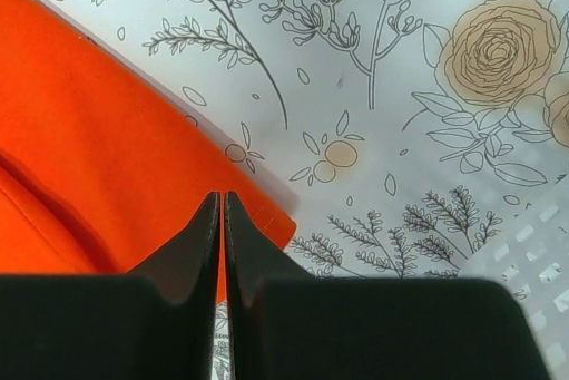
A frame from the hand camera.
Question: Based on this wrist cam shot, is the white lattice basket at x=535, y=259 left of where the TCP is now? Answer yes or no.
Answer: No

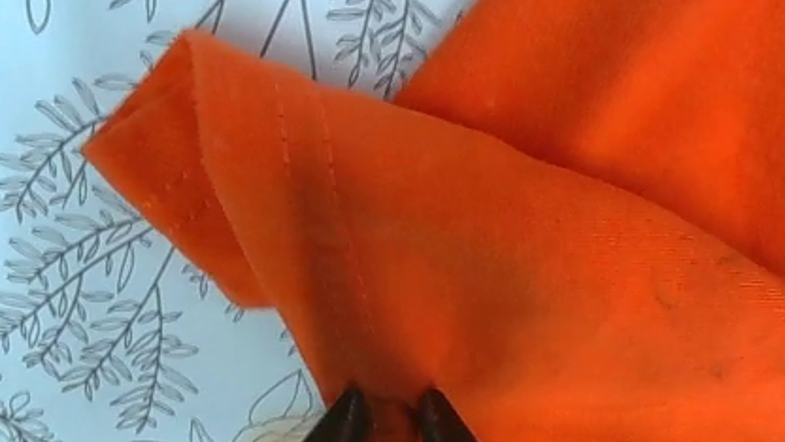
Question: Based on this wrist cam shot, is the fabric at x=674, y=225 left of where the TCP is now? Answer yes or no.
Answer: No

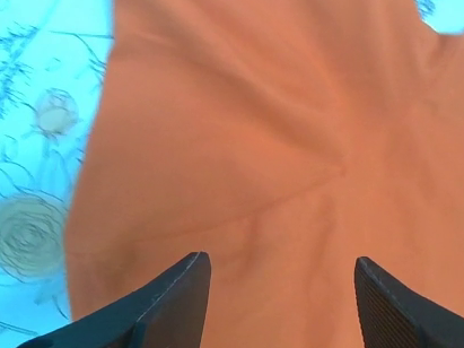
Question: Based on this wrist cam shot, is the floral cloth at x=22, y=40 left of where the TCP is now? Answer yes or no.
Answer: Yes

